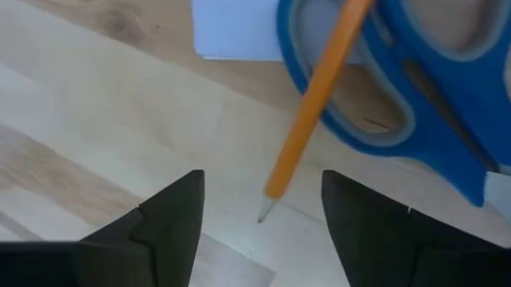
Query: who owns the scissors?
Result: Can't tell who owns them from a photo.
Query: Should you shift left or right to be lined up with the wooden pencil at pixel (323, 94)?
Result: right
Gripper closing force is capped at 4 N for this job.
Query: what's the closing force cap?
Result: 4 N
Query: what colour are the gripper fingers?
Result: The gripper fingers are black.
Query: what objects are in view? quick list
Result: pencil, scissors, white paper-like item, gripper fingers, wood-look surface
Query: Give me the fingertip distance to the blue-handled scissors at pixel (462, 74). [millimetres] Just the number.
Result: 72
